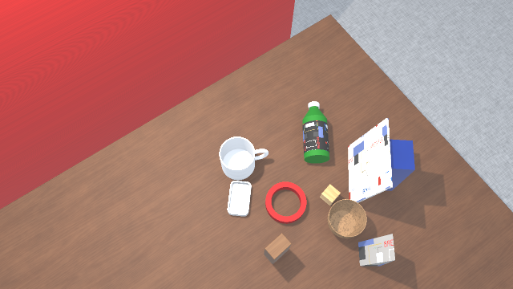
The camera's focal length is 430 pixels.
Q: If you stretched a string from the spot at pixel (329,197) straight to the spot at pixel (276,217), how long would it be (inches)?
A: 6
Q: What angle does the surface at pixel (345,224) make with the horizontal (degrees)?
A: 0
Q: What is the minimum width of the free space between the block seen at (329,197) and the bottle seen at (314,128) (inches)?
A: 3
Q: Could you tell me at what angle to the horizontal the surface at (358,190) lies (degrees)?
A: 75
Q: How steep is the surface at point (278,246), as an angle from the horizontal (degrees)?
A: 0
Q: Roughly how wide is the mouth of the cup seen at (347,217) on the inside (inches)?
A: 3
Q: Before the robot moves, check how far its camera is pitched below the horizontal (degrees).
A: 68
